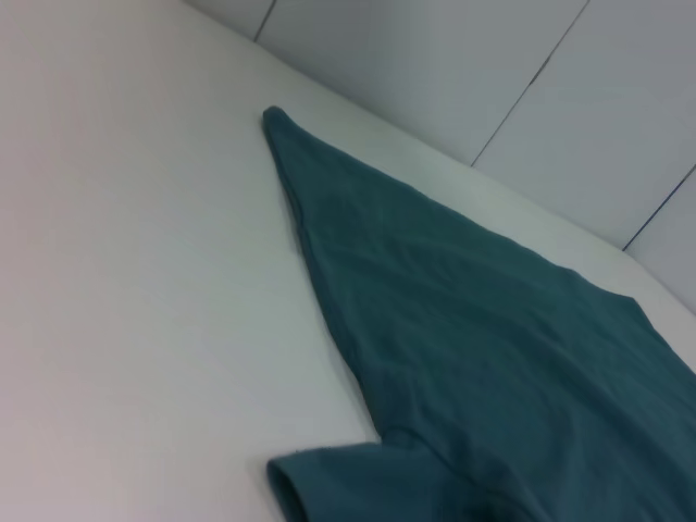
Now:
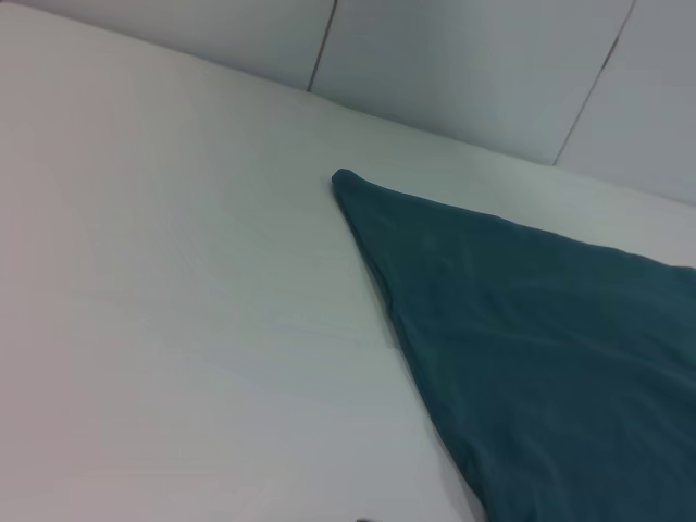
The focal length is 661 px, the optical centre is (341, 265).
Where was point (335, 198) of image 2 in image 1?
[264, 131]
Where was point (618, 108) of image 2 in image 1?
[536, 125]
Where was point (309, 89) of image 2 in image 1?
[255, 40]
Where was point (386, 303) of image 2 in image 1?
[297, 222]
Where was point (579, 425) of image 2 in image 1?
[452, 348]
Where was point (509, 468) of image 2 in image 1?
[385, 360]
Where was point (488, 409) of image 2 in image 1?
[375, 317]
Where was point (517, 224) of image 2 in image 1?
[428, 197]
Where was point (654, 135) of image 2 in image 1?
[563, 158]
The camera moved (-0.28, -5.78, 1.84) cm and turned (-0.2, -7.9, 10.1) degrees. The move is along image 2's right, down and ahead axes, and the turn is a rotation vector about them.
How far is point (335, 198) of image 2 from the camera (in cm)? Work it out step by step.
Same point in image 1: (264, 131)
Lens distortion: small
Without the rotation = (264, 131) rotated by (0.2, 7.9, -10.1) degrees = (333, 137)
Parallax in y = 137 - 198 = -61 px
Pixels from centre = 137 - 265 = -128 px
Depth = (focal length · move down - pixels from centre · move ahead) / parallax = (661 · (-5.78) - (-128) · 1.84) / (-61) = (-3820.58 - (-235.52)) / (-61) = -3585.06 / (-61) = 58.8 cm
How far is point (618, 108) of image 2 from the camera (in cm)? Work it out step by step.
Same point in image 1: (536, 125)
Lens distortion: small
Without the rotation = (536, 125) rotated by (0.2, 7.9, -10.1) degrees = (610, 74)
Parallax in y = 74 - 108 = -34 px
Pixels from centre = 74 - 265 = -191 px
Depth = (focal length · move down - pixels from centre · move ahead) / parallax = (661 · (-5.78) - (-191) · 1.84) / (-34) = (-3820.58 - (-351.44)) / (-34) = -3469.14 / (-34) = 102.0 cm
